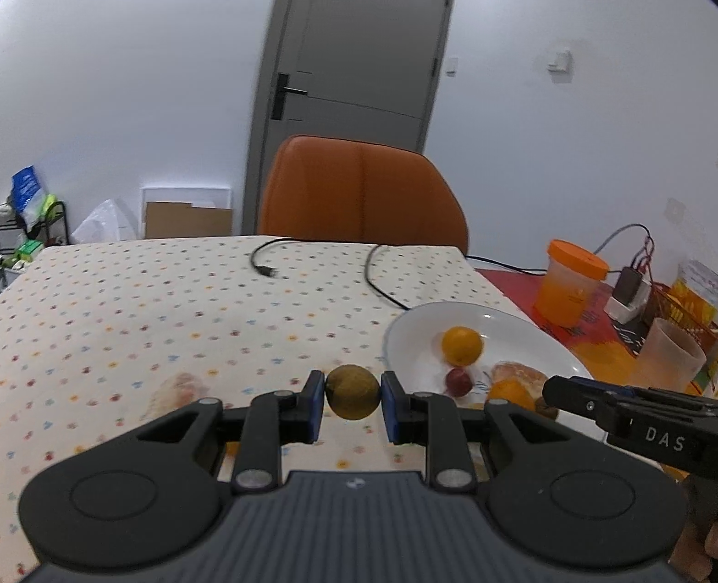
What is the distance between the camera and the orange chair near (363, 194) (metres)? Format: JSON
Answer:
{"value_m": 0.690}
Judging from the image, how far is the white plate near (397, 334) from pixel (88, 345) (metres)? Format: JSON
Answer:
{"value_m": 0.278}
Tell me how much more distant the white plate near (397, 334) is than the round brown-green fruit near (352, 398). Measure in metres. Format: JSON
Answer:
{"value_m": 0.148}
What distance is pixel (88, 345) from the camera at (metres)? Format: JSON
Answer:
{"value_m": 0.231}
